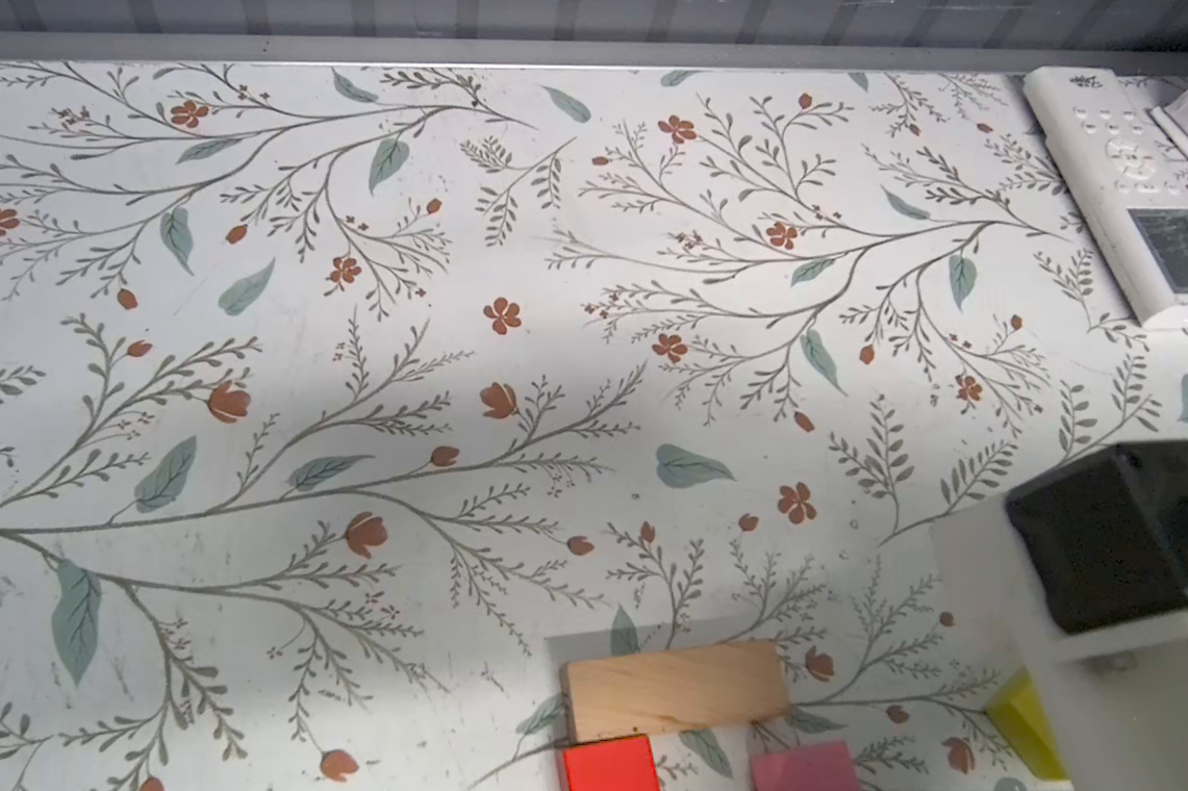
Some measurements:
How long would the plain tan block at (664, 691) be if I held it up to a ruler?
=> That's around 7.5cm.
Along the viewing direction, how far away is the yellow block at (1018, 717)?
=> I'd estimate 25.1cm.
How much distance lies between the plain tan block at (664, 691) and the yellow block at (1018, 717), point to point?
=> Looks like 13.2cm.
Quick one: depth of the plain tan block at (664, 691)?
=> 23.5cm or so.
